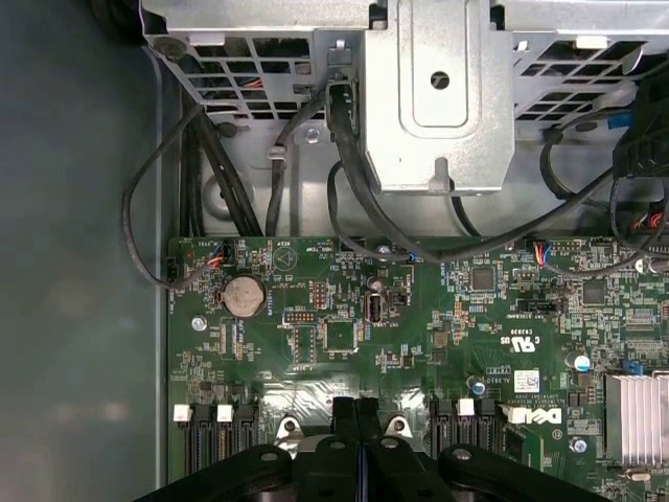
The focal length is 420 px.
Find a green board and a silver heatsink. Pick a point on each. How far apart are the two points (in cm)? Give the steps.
Green board: at (491, 319), depth ≈ 21.4 cm
Silver heatsink: at (638, 400), depth ≈ 20.3 cm
Offset in the image plane ≈ 7.9 cm
Depth offset = 21.4 − 20.3 = 1.1 cm
Total distance = √(offset in the image plane² + depth offset²) = √(7.9² + 1.1²) = 8.0 cm
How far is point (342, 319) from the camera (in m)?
0.213
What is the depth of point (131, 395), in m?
0.179
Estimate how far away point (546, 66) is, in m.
0.160
